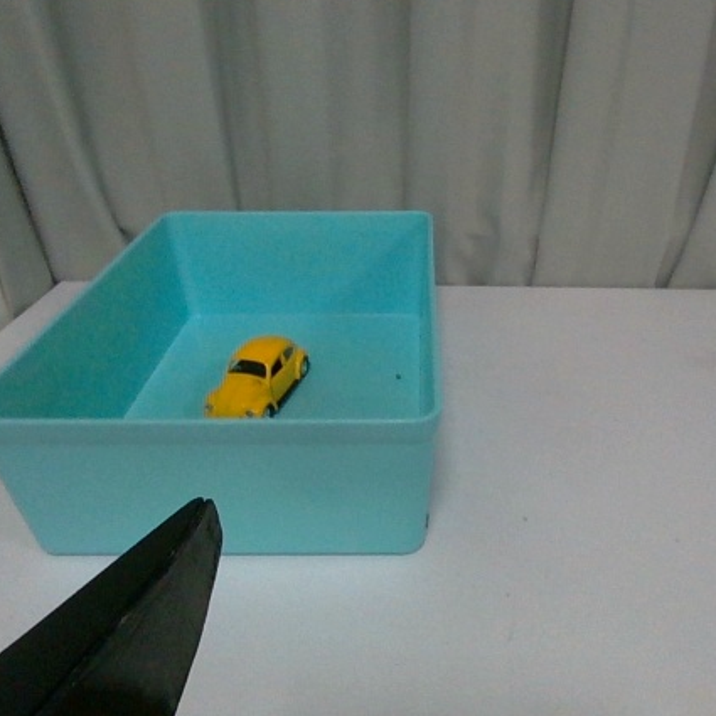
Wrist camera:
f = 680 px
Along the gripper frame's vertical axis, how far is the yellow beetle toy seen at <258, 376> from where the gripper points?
Down by 7.4 inches.

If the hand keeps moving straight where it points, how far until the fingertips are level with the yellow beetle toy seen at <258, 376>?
Approx. 13.7 inches.

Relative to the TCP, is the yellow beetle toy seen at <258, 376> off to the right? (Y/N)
N.

